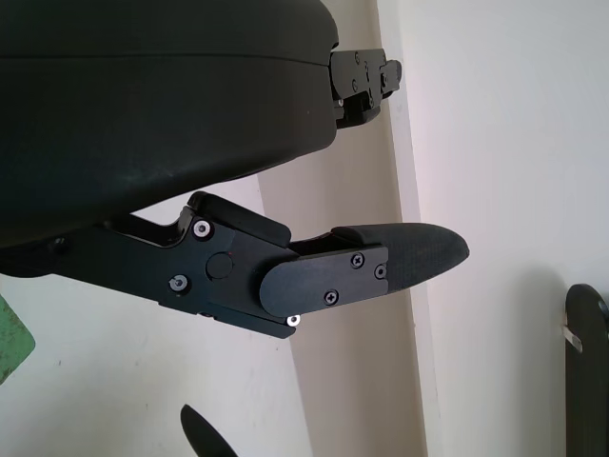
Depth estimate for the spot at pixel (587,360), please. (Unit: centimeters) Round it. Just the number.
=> 40
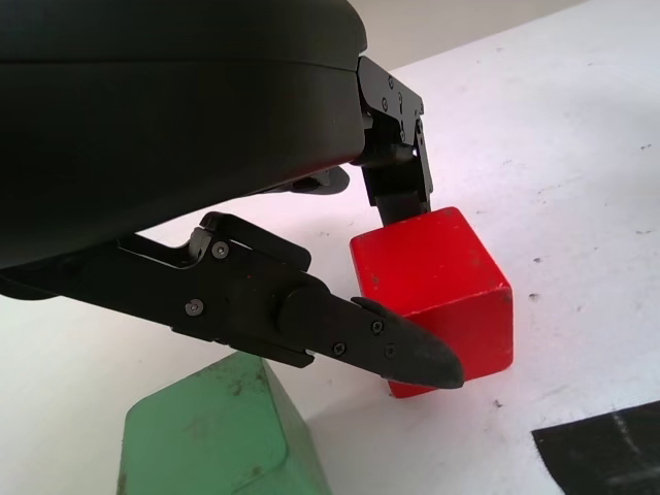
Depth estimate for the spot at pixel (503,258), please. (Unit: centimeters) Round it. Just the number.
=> 20
